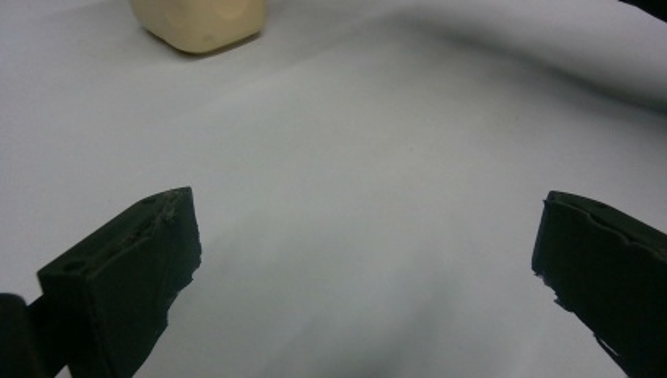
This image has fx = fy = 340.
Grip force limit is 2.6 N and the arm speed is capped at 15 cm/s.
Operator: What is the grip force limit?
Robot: The grip force limit is 2.6 N.
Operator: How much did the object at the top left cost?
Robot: I can't tell its price from the photo.
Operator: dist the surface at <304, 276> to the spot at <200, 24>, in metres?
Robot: Approx. 0.189 m
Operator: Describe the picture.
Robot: Two dark gripper fingers are open over a pale, plain surface, with part of a rounded beige object visible at the top left.
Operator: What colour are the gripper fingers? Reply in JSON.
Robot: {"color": "black"}
